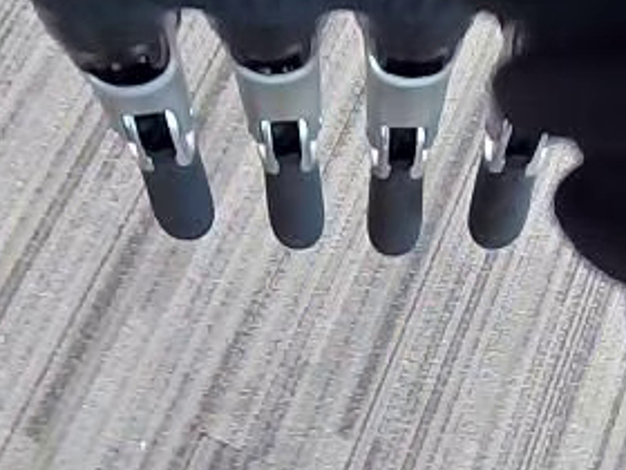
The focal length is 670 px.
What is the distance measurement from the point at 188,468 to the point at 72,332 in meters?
0.153

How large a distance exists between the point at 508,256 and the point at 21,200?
0.455m

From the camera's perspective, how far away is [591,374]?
0.663 m

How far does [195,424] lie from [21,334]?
16.2cm

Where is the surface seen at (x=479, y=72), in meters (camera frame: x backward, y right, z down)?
(-0.743, 0.177, -0.166)

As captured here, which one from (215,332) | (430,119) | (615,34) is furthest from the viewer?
(215,332)

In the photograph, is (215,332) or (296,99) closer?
(296,99)

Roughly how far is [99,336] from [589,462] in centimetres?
48.2

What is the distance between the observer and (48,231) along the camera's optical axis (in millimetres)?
618

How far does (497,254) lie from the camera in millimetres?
685

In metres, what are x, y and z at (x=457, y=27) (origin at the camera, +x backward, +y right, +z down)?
(-0.101, 0.021, -0.028)

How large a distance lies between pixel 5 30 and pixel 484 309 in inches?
19.74

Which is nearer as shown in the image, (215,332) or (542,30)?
(542,30)

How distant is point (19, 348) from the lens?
1.915ft

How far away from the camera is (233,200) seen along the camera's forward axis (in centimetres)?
65.5

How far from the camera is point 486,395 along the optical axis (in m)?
0.638

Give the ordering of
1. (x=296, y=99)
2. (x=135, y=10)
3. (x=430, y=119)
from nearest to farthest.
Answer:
(x=135, y=10), (x=296, y=99), (x=430, y=119)

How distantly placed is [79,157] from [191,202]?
500 mm

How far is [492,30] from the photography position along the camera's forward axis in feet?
2.495

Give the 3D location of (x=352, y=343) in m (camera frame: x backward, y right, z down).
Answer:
(-0.631, 0.037, 0.102)

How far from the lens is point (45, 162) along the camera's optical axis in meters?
0.635

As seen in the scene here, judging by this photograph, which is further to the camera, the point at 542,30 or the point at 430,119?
the point at 430,119

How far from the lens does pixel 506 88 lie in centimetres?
5.8
